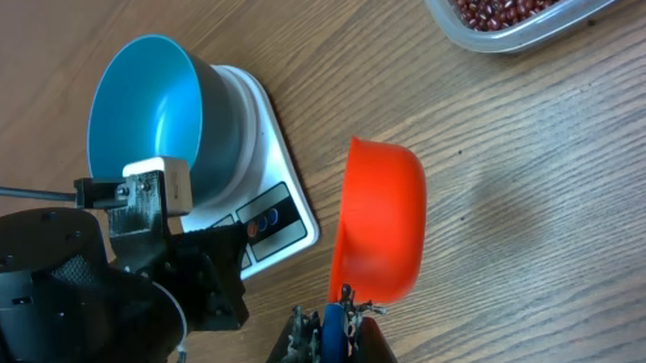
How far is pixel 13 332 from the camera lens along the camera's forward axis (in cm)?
18.5

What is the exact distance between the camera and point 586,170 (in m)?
0.268

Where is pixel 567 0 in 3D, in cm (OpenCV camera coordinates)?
(13.3, -9.8, 21.8)

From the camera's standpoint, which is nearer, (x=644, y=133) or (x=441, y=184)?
(x=644, y=133)

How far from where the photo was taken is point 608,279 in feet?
0.843

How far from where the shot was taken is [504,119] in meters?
0.300

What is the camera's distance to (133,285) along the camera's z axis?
0.832 ft

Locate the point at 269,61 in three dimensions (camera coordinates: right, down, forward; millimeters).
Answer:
(-55, -123, 432)

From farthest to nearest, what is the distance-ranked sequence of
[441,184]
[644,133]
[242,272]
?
[242,272]
[441,184]
[644,133]

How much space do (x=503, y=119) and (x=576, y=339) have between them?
0.159 meters

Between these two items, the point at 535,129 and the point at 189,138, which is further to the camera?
the point at 189,138

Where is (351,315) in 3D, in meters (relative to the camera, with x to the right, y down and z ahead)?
(0.006, 0.029, 0.090)

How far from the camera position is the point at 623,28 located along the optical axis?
0.859 feet

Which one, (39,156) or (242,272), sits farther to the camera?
(39,156)

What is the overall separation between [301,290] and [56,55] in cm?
56.1

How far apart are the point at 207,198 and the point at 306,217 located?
92 mm

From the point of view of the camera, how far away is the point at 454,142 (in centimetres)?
31.9

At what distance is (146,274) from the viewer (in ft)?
0.915

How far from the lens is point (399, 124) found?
1.136 feet

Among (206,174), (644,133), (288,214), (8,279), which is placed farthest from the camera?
(288,214)

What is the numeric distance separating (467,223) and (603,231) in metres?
0.089

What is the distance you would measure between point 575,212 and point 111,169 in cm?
40.9

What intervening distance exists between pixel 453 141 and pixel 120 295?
0.814ft
